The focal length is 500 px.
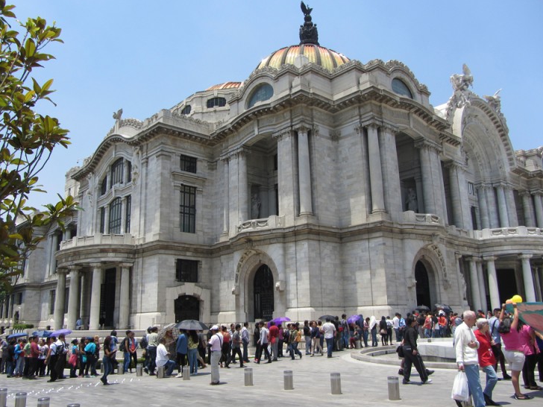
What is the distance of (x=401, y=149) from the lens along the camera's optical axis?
1585 inches

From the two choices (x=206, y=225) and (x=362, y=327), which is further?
(x=206, y=225)

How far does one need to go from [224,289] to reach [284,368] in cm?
1720

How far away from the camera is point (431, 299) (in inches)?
1339

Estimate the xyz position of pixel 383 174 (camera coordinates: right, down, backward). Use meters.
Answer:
(7.33, -1.94, -32.94)

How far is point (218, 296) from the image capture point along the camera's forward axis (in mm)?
37107

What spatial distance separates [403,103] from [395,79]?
290 centimetres

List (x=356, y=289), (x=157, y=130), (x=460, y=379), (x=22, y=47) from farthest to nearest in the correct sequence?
(x=157, y=130) > (x=356, y=289) > (x=460, y=379) > (x=22, y=47)

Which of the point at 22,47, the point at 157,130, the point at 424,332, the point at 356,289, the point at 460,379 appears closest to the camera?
the point at 22,47

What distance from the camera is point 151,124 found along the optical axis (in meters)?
38.1

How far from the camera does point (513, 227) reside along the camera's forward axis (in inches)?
1562

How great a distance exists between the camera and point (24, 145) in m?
6.41

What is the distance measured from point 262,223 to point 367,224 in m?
7.04

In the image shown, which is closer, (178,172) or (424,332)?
(424,332)

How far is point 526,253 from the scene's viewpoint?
3779cm

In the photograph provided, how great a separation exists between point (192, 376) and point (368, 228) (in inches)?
654

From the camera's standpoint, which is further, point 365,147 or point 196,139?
point 196,139

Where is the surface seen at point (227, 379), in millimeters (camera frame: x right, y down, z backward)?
(-1458, 5888, -16660)

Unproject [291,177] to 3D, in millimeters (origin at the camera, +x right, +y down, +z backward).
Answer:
(1305, -1703, -33078)

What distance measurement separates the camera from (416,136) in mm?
36783

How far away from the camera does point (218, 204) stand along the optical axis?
3885 cm

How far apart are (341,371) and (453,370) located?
12.0 ft

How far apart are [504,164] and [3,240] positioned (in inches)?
1903
